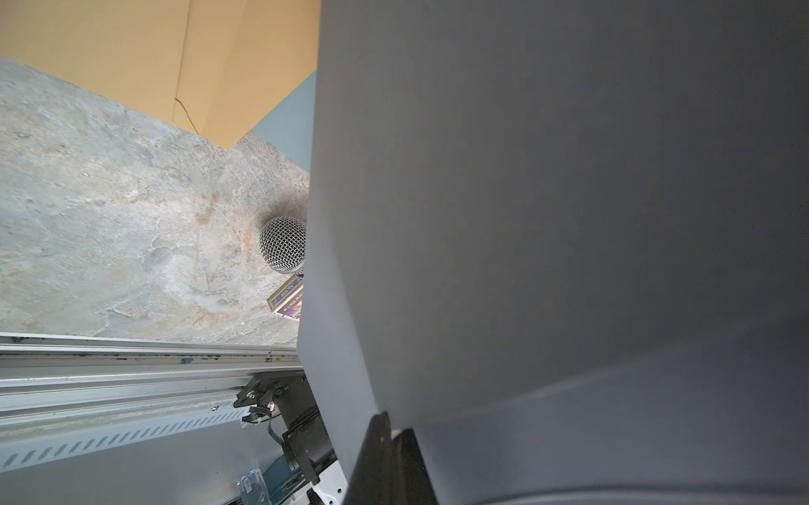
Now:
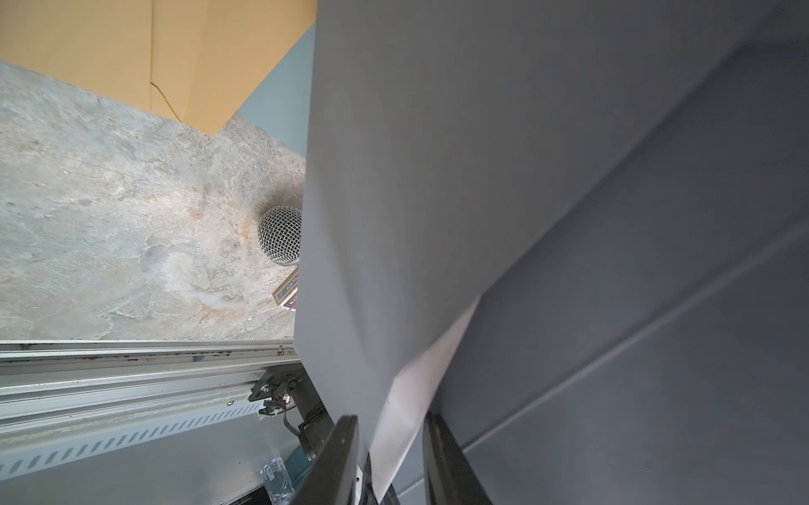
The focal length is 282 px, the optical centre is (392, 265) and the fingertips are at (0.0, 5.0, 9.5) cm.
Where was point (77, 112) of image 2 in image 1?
[104, 121]
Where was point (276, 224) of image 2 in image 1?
[278, 233]
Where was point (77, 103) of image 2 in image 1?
[106, 113]
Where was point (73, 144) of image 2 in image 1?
[96, 149]
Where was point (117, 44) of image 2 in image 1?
[149, 64]
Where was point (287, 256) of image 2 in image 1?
[286, 264]
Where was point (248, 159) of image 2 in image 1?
[256, 171]
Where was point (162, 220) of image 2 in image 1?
[169, 223]
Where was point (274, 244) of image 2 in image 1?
[276, 252]
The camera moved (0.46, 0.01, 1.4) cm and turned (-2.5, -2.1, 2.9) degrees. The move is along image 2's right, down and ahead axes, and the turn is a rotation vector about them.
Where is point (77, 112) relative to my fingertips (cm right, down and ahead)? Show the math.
Same point in image 1: (104, 121)
Lens distortion: small
With the camera's turn undone = (104, 121) rotated by (2.5, 2.1, -2.9) degrees = (111, 125)
Parallax in x = 111 - 77 = 34 px
Pixels from centre = 111 - 392 = -281 px
Depth = (focal length * move right - pixels from centre * move ahead) / parallax = (282 * 0.46 - (-281) * 1.4) / 34 = (129.72 - (-393.4)) / 34 = 523.12 / 34 = 15.4 cm
Right of the camera ≈ -17.2 cm
Down from the camera ≈ -7.9 cm
From the fingertips = (right, down, depth) - fingertips = (-17.2, -7.9, 15.4) - (0.0, 5.0, 9.5) = (-17.2, -12.9, 5.9) cm
Between the fingers? no
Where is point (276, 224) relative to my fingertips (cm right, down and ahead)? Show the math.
Same point in image 1: (278, 233)
Lens distortion: small
With the camera's turn undone = (278, 233) rotated by (2.5, 2.1, -2.9) degrees = (288, 227)
Parallax in x = 288 - 276 = 12 px
Pixels from centre = 288 - 392 = -104 px
Depth = (focal length * move right - pixels from centre * move ahead) / parallax = (282 * 0.46 - (-104) * 1.4) / 12 = (129.72 - (-145.6)) / 12 = 275.32 / 12 = 22.9 cm
Right of the camera = (x - centre x) * depth / focal length = (276 - 392) * 22.9 / 282 = -9.4 cm
Down from the camera = (y - centre y) * depth / focal length = (224 - 265) * 22.9 / 282 = -3.3 cm
From the fingertips = (right, down, depth) - fingertips = (-9.4, -3.3, 22.9) - (0.0, 5.0, 9.5) = (-9.4, -8.3, 13.4) cm
Between the fingers? no
